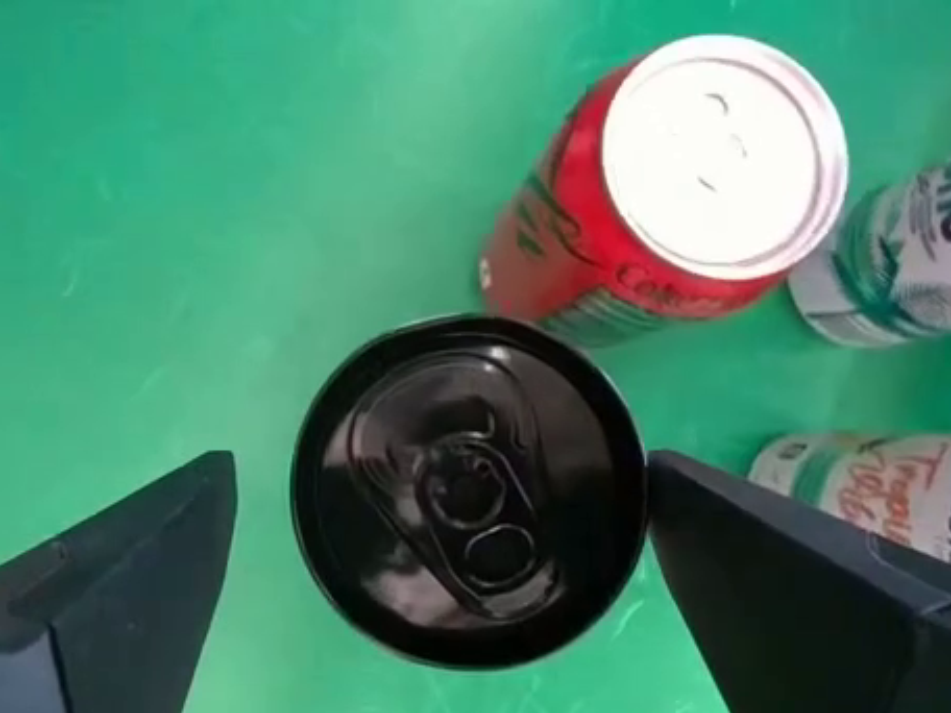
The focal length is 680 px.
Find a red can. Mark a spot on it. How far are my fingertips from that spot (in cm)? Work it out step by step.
Where the fingertips would meet: at (460, 492), depth ≈ 10.9 cm
Red can: at (678, 199), depth ≈ 14.8 cm
Forward = object depth - fingertip depth = 14.8 - 10.9 = 3.9 cm
Right of the fingertips ≈ 5.2 cm
Down from the fingertips ≈ -5.7 cm
Total distance = √(forward² + right² + down²) = √(3.9² + 5.2² + (-5.7)²) = 8.6 cm
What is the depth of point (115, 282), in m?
0.258
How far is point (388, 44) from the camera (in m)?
0.270
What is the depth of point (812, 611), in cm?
7.2
